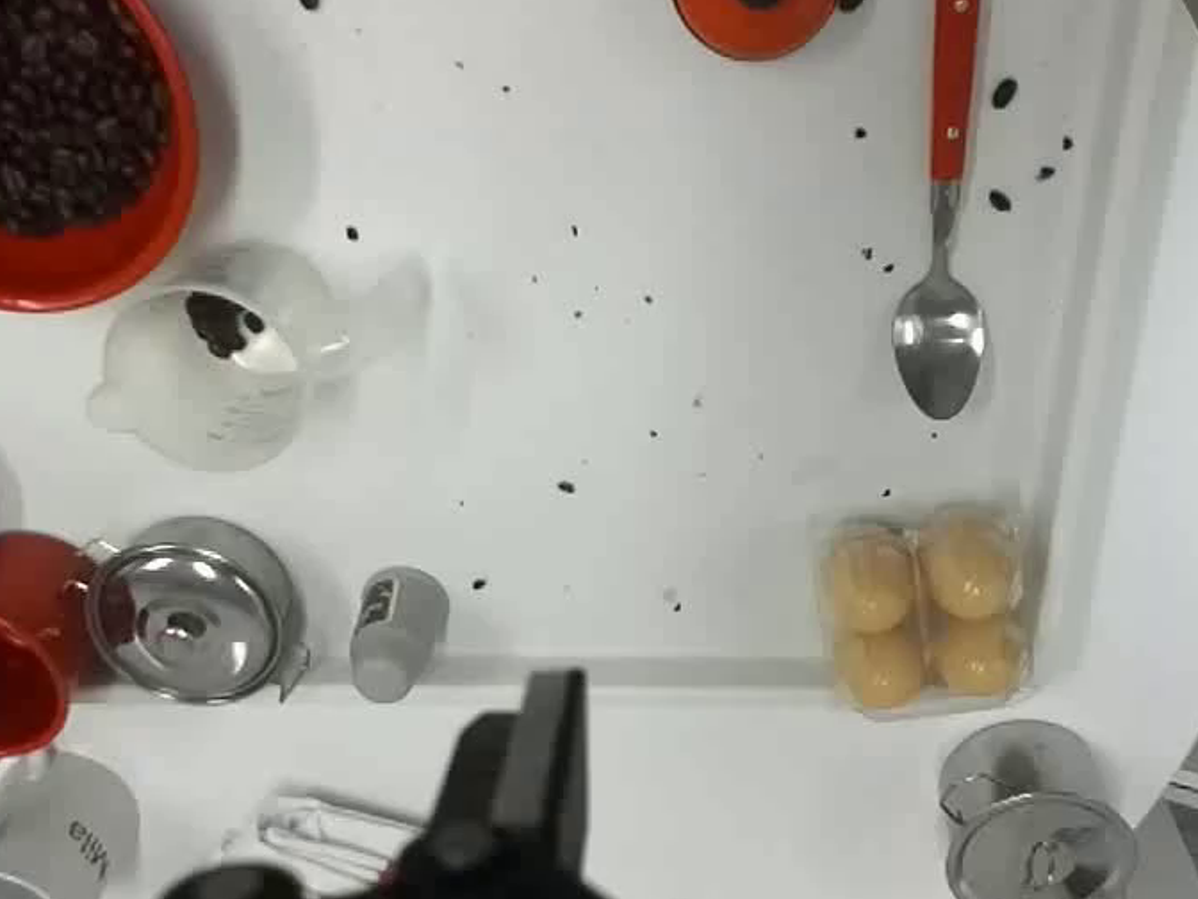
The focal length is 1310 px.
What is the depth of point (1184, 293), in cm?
60.9
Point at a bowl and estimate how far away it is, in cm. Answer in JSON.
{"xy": [29, 273], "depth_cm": 56.0}
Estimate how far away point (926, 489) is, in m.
0.655
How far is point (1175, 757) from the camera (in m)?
0.775
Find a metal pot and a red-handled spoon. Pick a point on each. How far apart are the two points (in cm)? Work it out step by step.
Metal pot: pixel (196, 609), depth ≈ 63.9 cm
Red-handled spoon: pixel (942, 318), depth ≈ 59.7 cm
Gap in the image plane ≈ 38.0 cm
Depth gap = 63.9 - 59.7 = 4.2 cm
Total distance = √(gap in the image plane² + depth gap²) = √(38.0² + 4.2²) = 38.2 cm
